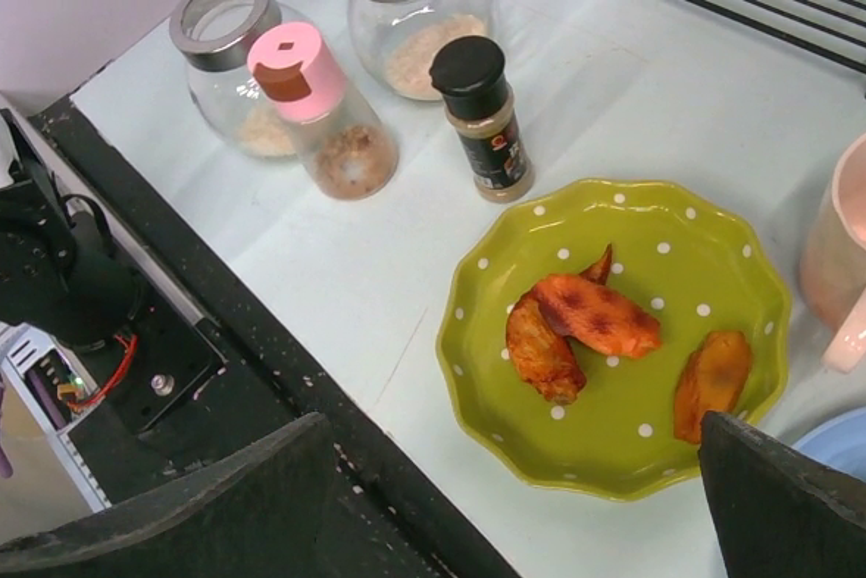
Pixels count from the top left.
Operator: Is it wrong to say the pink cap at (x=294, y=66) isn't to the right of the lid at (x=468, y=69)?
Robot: no
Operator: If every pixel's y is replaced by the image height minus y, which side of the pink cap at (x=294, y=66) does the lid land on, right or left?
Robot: right
